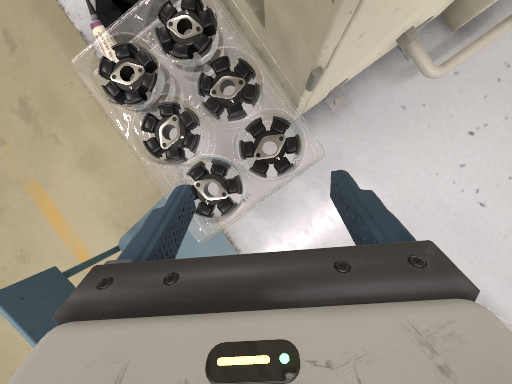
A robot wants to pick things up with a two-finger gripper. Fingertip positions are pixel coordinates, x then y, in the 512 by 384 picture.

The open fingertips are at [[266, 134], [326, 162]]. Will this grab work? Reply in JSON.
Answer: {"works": false, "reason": "finger_hits_object"}

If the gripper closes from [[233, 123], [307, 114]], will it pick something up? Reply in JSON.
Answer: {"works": false, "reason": "blocked"}

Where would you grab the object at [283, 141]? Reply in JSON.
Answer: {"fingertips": [[233, 150], [306, 149]]}

